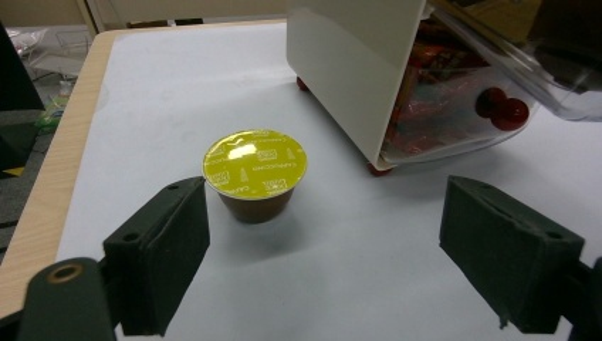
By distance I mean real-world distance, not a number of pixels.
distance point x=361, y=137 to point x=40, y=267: 194 millimeters.
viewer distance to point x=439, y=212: 185 millimeters.
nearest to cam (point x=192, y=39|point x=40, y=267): Point x=40, y=267.
